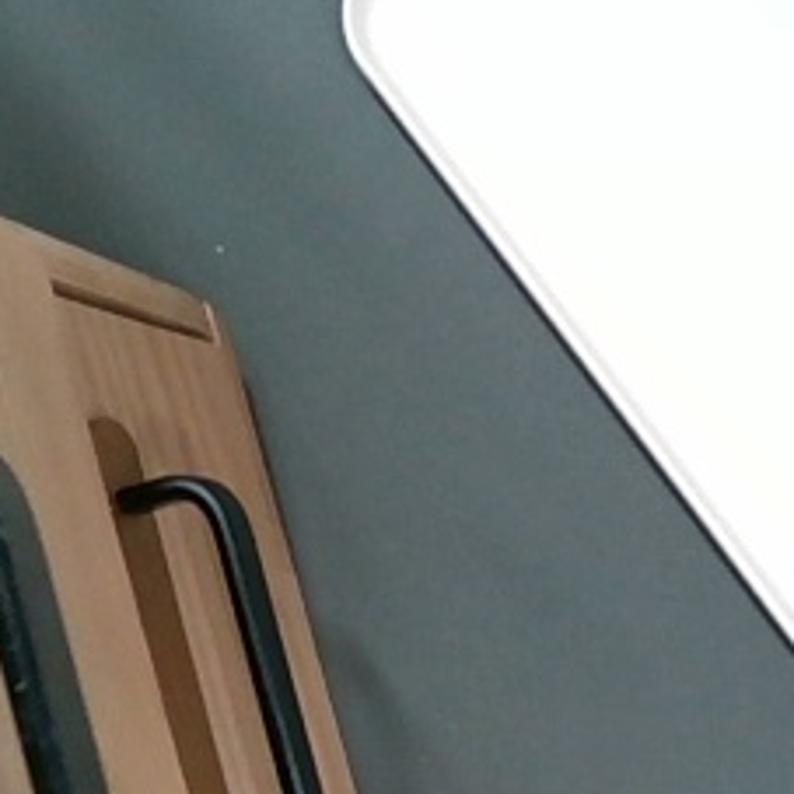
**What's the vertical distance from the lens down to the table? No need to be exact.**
approx. 46 cm

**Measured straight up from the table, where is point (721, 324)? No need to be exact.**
approx. 0 cm

